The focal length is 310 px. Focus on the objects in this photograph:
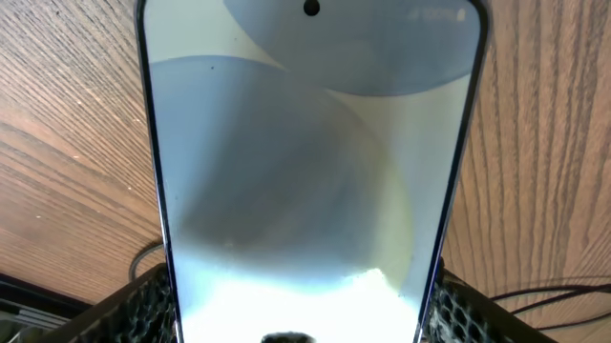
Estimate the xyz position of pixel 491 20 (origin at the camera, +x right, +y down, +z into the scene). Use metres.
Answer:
(0.067, -0.055, 0.111)

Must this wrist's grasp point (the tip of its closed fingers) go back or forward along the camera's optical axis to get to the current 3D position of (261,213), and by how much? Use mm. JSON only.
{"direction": "back", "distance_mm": 21}

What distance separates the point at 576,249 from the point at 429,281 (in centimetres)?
25.1

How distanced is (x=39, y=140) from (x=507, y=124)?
231 millimetres

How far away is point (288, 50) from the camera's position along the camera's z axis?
6.1cm

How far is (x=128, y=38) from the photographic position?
0.115 metres

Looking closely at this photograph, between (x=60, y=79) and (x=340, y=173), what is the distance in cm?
13.1

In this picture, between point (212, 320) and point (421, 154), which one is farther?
point (212, 320)

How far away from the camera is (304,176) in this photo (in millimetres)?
71

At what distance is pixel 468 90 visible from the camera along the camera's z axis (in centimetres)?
6.2

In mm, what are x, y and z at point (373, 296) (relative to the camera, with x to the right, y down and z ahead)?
(18, 33, 83)

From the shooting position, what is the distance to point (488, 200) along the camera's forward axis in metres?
0.194

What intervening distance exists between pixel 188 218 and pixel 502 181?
178mm

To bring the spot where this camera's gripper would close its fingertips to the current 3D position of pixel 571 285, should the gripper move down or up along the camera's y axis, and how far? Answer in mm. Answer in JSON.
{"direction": "down", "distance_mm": 79}

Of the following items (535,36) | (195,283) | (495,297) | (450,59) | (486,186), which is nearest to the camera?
(450,59)

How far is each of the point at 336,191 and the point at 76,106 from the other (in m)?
0.134

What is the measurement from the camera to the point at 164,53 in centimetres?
6.1

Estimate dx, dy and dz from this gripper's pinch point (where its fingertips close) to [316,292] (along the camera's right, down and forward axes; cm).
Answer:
(0.4, -0.1, -1.2)

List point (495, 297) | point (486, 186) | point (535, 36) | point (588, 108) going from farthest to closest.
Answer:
point (495, 297) → point (486, 186) → point (588, 108) → point (535, 36)

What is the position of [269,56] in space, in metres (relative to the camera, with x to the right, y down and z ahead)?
(-0.007, -0.023, 0.061)

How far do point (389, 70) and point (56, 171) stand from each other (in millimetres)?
193

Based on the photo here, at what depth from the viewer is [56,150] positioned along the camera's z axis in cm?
15.9

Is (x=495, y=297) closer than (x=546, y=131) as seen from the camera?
No

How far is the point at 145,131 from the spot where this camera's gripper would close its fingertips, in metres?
0.109

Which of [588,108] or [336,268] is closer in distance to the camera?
[336,268]

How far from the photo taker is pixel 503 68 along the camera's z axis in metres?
0.125

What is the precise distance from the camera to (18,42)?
0.382ft
